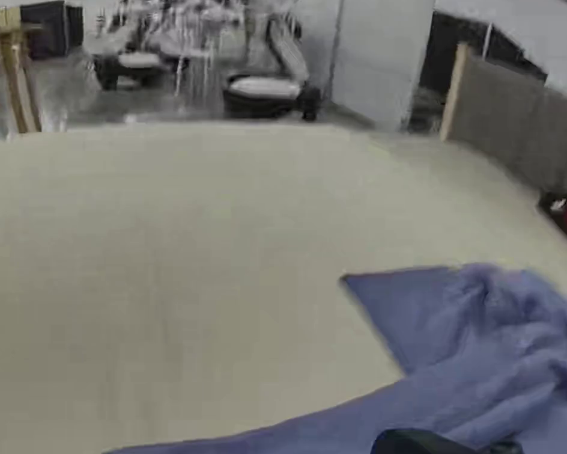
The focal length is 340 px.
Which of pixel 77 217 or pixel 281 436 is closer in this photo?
pixel 281 436

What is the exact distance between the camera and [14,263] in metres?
0.261

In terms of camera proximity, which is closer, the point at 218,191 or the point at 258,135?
the point at 218,191

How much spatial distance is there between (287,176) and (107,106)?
279.5cm

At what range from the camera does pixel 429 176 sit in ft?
2.504

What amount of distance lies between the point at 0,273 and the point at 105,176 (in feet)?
0.805

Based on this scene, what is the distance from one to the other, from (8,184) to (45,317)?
0.314m

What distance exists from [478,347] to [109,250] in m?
0.385

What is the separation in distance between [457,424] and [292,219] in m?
0.300

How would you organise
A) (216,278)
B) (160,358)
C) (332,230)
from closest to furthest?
(160,358)
(216,278)
(332,230)

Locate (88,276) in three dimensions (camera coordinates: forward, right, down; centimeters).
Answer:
(27.3, -17.7, 4.4)

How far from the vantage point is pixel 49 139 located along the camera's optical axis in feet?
1.882

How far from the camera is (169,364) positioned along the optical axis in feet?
0.715

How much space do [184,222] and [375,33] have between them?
3063mm

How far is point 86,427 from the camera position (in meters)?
0.158

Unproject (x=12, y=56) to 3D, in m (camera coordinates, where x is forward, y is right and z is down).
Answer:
(1.001, -1.052, -0.777)

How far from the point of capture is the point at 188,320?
258mm

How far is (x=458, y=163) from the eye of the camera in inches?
37.73

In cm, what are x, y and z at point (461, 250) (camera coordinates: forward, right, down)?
(48.0, 27.0, 2.7)

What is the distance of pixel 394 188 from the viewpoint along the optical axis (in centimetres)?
63.4

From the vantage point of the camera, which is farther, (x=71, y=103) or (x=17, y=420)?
(x=71, y=103)

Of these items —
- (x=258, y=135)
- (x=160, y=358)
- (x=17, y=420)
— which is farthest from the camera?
(x=258, y=135)

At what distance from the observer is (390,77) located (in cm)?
273.7
